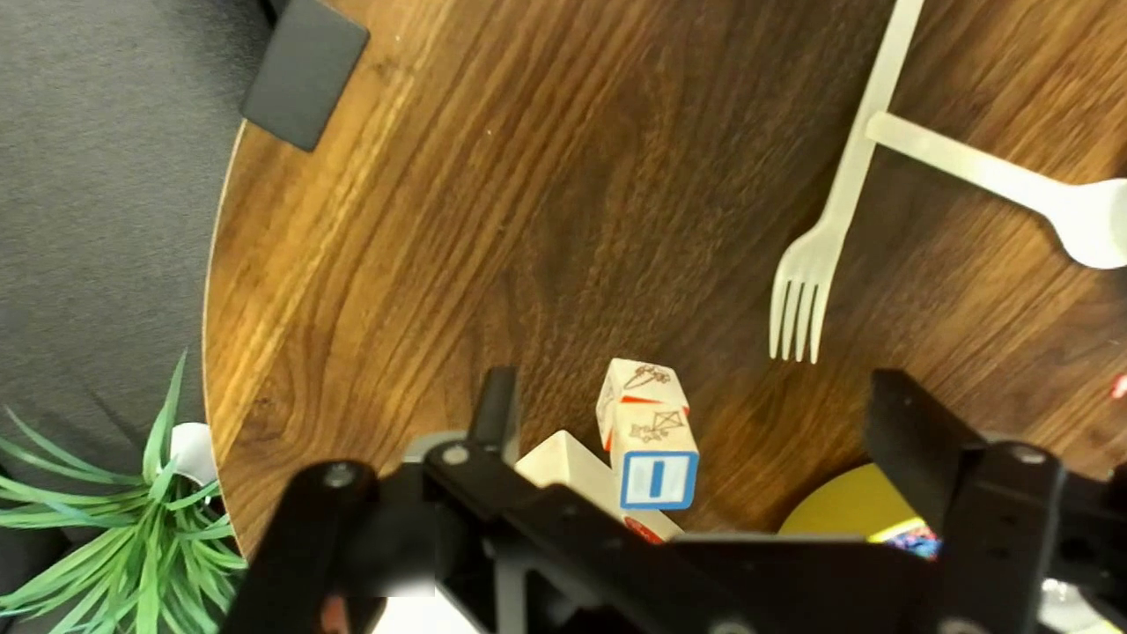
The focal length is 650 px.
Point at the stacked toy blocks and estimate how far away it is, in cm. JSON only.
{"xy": [655, 450], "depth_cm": 24.1}
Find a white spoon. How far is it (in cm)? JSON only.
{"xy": [986, 172], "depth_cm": 25.0}
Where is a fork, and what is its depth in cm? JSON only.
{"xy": [818, 254], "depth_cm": 27.0}
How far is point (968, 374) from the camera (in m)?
0.310
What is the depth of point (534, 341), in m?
0.283
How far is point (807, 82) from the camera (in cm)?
23.9
